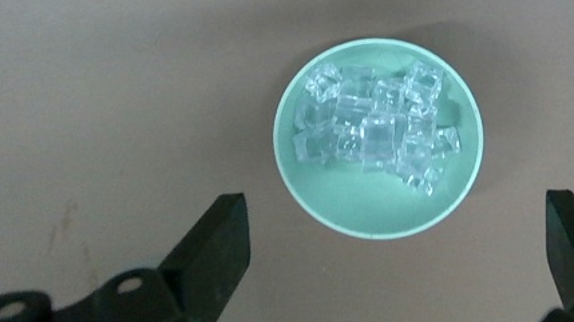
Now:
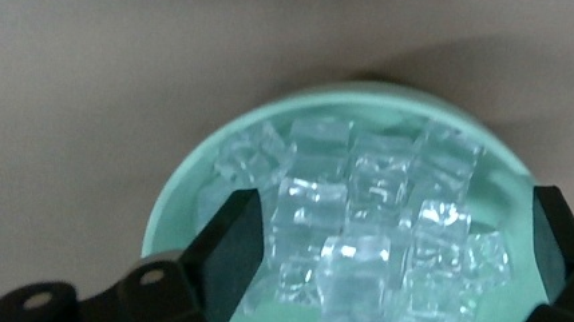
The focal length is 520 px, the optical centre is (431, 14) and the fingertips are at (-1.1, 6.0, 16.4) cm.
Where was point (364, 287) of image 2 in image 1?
[383, 135]
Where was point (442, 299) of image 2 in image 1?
[425, 163]
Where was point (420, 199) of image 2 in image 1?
[410, 105]
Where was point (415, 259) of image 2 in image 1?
[408, 135]
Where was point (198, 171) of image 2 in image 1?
[297, 89]
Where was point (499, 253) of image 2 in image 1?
[454, 138]
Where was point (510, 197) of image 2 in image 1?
[459, 105]
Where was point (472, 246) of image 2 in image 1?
[440, 134]
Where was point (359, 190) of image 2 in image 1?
[378, 98]
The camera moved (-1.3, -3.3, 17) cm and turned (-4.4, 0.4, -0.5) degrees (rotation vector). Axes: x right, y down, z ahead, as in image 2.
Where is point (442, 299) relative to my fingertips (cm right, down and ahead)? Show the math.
In image 1: (425, 163)
Lens distortion: small
Corrected for the turn = (425, 163) rotated by (4.4, -0.4, 0.5) degrees = (420, 121)
Shift in y = 121 − 299 = -178 px
Pixels from centre = 121 − 14 = 107 px
Depth = (focal length × move down − pixels from centre × move ahead) ÷ shift = (520 × (-3.3) − 107 × 17) ÷ (-178) = (-1716 − 1819) ÷ (-178) = -3535 ÷ (-178) = 19.9 cm
Right of the camera ≈ 0.4 cm
Down from the camera ≈ 11.1 cm
From the fingertips = (right, down, depth) − fingertips = (0.4, 11.1, 19.9) − (-1.1, 6.0, 16.4) = (1.5, 5.1, 3.5) cm
Would the fingertips close on that exact spot? no
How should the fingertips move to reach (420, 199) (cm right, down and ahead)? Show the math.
In image 1: (410, 105)
Lens distortion: small
Corrected for the turn = (410, 105) rotated by (4.4, -0.4, 0.5) degrees = (406, 64)
Shift in y = 64 − 199 = -135 px
Pixels from centre = 64 − 14 = 50 px
Depth = (focal length × move down − pixels from centre × move ahead) ÷ shift = (520 × (-3.3) − 50 × 17) ÷ (-135) = (-1716 − 850) ÷ (-135) = -2566 ÷ (-135) = 19.0 cm
Right of the camera = (x − centre x) × depth ÷ focal length = (420 − 431) × 19.0 ÷ 520 = -0.4 cm
Down from the camera = (y − centre y) × depth ÷ focal length = (199 − 14) × 19.0 ÷ 520 = 6.8 cm
From the fingertips = (right, down, depth) − fingertips = (-0.4, 6.8, 19.0) − (-1.1, 6.0, 16.4) = (0.7, 0.8, 2.6) cm
Would the fingertips close on that exact spot? no
